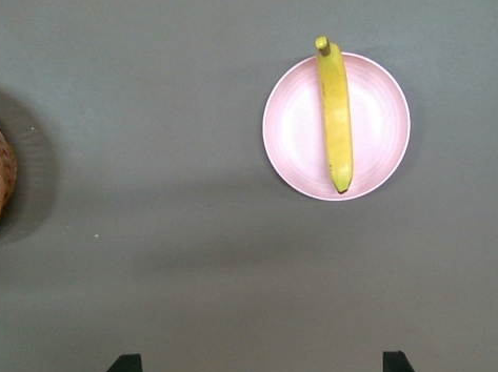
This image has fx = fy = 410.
### How much jaw opening does the long yellow banana require (centimetres)? Leave out the unit.
3.4

### Work out how far the pink plate at (379, 109) is from the long yellow banana at (327, 54). Measure in centimetres. Leave out the unit.
11.4

### Measure longest side of the long yellow banana. Measure in centimetres. Leave out the unit.
18.6

